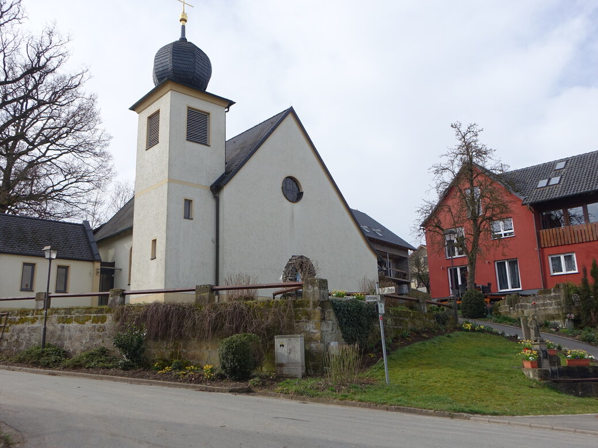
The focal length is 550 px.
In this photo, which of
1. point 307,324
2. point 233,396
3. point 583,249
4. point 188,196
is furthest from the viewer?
point 583,249

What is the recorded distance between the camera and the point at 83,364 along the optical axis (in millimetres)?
16140

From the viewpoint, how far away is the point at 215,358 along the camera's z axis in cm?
1484

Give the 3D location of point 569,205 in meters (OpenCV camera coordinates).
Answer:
(15.42, -1.04, 31.79)

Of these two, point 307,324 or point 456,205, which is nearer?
point 307,324

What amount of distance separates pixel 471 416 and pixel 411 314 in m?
8.59

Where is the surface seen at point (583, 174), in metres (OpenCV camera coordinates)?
(16.03, -2.83, 31.48)

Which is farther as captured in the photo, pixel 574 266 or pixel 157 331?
pixel 574 266

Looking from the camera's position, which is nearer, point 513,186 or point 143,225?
point 143,225

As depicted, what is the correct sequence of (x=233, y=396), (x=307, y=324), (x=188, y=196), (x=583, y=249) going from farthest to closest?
1. (x=583, y=249)
2. (x=188, y=196)
3. (x=307, y=324)
4. (x=233, y=396)

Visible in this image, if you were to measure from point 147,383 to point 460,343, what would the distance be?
10.2 m

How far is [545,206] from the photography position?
3249 cm

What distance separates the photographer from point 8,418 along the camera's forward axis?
9.15 meters

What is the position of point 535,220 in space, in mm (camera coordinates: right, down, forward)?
(13632, -189, 32162)

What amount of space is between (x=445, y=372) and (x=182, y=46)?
664 inches

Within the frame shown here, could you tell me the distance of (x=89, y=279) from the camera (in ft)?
90.9

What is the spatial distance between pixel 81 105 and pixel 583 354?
27.8 meters

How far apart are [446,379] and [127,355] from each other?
8760mm

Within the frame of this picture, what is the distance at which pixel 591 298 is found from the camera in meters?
22.9

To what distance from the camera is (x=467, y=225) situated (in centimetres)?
3434

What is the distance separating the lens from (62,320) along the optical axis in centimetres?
1774

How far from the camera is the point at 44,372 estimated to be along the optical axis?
15826 mm

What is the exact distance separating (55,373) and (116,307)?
2.48 m
